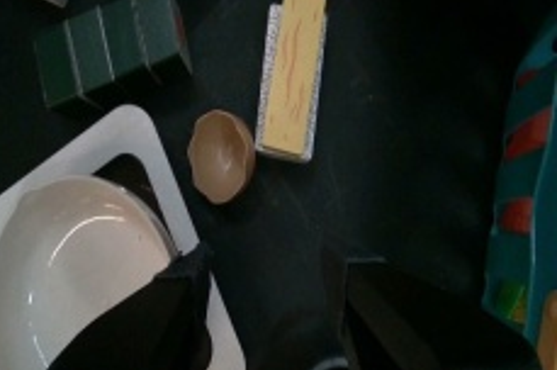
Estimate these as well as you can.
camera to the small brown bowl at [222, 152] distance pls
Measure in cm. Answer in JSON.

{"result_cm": 24.6}

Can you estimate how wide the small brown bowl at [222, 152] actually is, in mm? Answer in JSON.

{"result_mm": 44}

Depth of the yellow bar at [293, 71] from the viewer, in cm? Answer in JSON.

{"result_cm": 23.2}

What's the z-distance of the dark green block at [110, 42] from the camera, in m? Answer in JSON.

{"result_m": 0.233}

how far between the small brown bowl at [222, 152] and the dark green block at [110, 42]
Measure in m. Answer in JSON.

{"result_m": 0.085}

